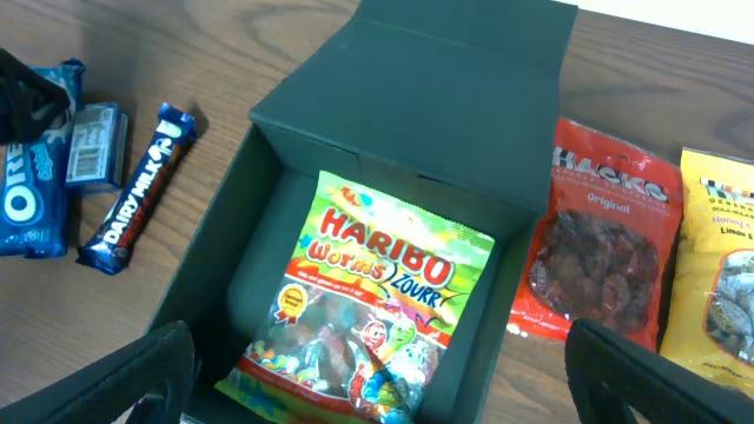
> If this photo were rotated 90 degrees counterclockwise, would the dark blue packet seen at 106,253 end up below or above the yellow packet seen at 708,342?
below
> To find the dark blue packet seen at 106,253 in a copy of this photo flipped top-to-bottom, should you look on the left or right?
left
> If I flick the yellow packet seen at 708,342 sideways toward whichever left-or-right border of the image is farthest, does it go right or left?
left
